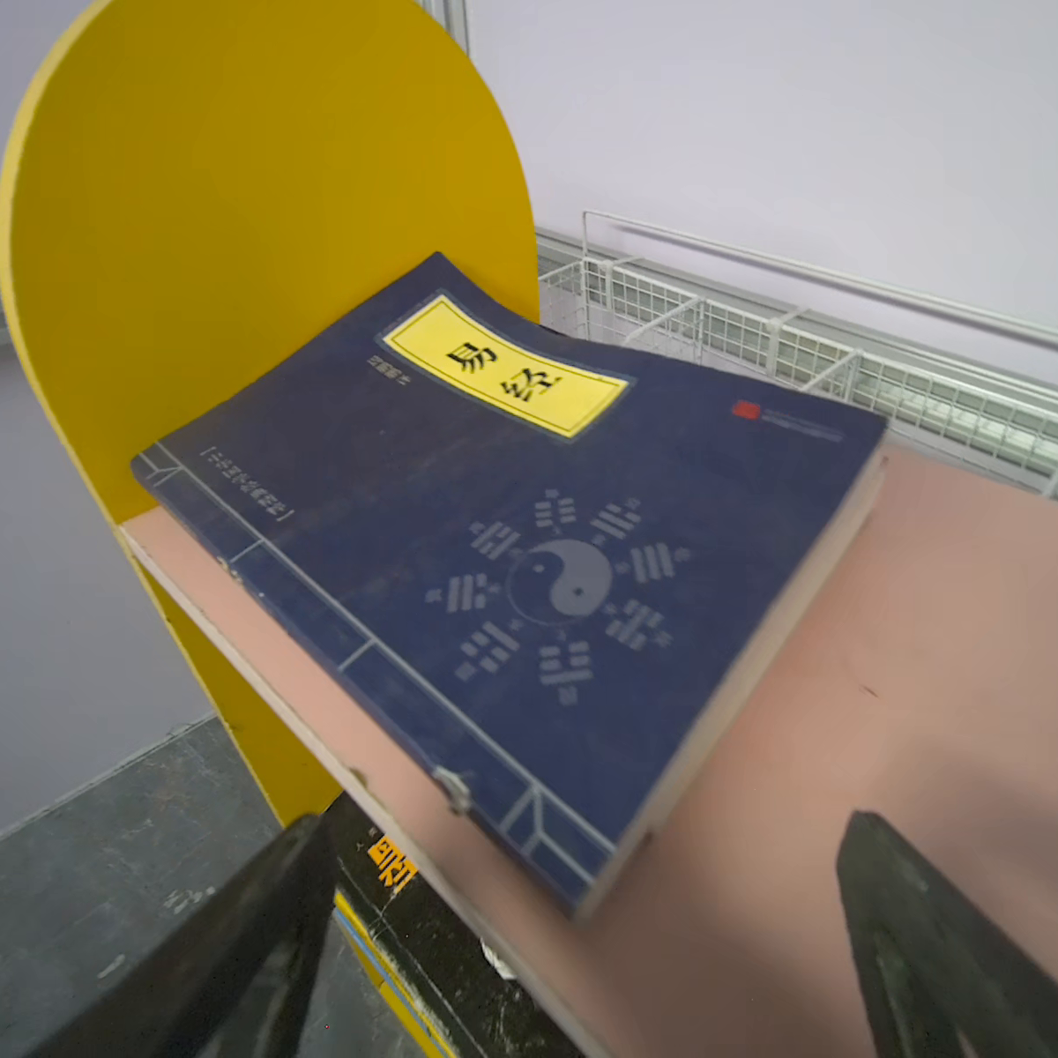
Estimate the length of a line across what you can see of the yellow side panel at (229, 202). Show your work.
Real size ≈ 17.2 cm
Opposite edges: (6, 313), (480, 79)
Size in the image = √((480 - 6)² + (313 - 79)²) = 529 px
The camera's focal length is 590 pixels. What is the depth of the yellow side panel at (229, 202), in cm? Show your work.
Depth = focal length × real size / size in the image = 590 × 17.2 / 529 = 19.2 cm
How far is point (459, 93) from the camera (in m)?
0.228
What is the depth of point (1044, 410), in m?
0.282
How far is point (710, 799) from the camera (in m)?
0.121
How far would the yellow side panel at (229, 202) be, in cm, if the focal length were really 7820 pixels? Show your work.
Depth = focal length × real size / size in the image = 7820 × 17.2 / 529 = 254.3 cm
